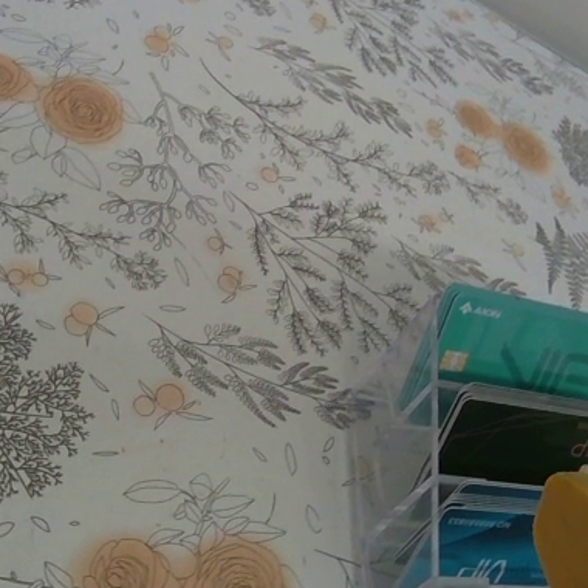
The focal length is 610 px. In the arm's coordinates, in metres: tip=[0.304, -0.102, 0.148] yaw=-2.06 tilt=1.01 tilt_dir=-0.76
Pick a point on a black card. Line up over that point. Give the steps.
Black card: pixel (499, 441)
Spot straight below the gripper: (85, 572)
Offset right in the picture ≈ 0.141 m
Offset up in the picture ≈ 0.043 m
Picture right, in the arm's axes = (cos(yaw), sin(yaw)) = (cos(-2.06), sin(-2.06)) = (-0.470, -0.883)
Picture up, in the arm's axes = (-sin(yaw), cos(yaw)) = (0.883, -0.470)
Move = offset right × picture right + offset up × picture up = 0.141 × (-0.470, -0.883) + 0.043 × (0.883, -0.470) = (-0.028, -0.145) m
Target = tip + move = (0.304, -0.102) + (-0.028, -0.145) = (0.276, -0.247) m
Length of the move = √((-0.028)² + (-0.145)²) = 0.148 m
Lined up already (within 0.02 m)? 0.148 ≥ 0.02, so no
